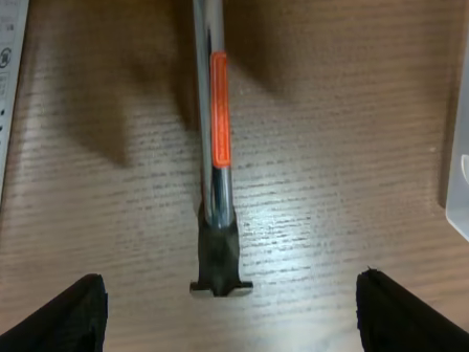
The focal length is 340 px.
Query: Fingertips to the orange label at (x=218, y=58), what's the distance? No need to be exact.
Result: Roughly 7 cm.
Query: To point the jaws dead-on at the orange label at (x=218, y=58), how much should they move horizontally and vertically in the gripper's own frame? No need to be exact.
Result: 1 cm to the left, 6 cm up.
